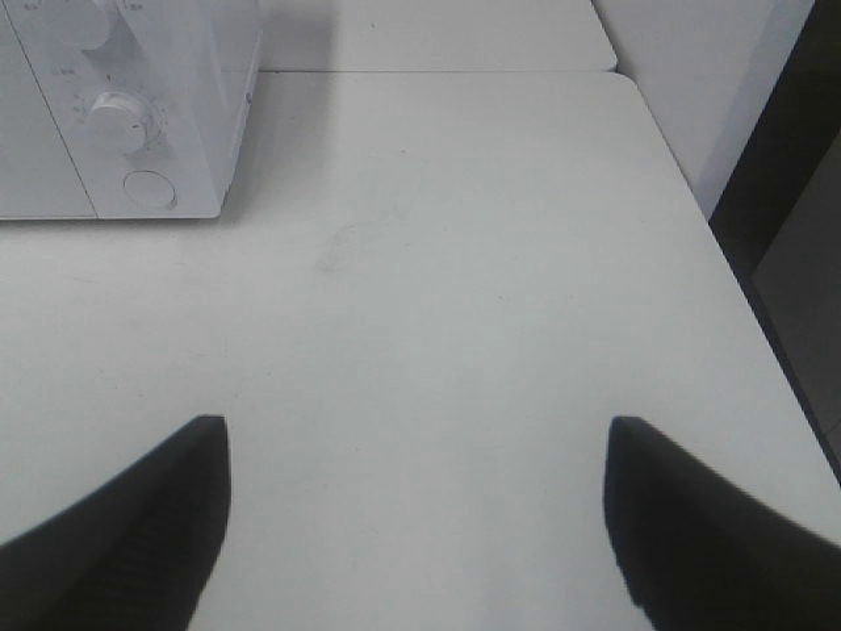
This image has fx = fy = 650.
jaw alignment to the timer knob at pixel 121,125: Left by 0.19 m, then up by 0.02 m.
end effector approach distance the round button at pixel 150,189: 0.39 m.
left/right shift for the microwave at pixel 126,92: Left by 0.18 m.
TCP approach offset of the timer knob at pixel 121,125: 0.34 m.
